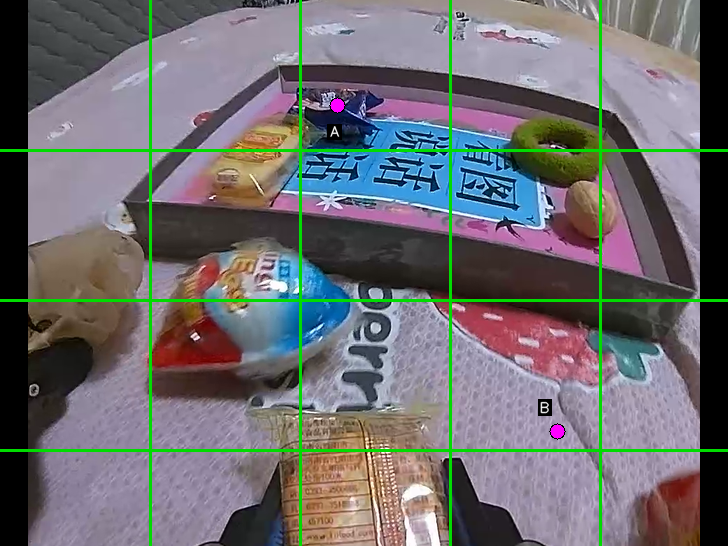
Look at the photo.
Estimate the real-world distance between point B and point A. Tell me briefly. ~25.4 cm
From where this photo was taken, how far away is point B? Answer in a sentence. I'd estimate 13.9 cm.
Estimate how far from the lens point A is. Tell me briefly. Somewhere near 29.5 cm.
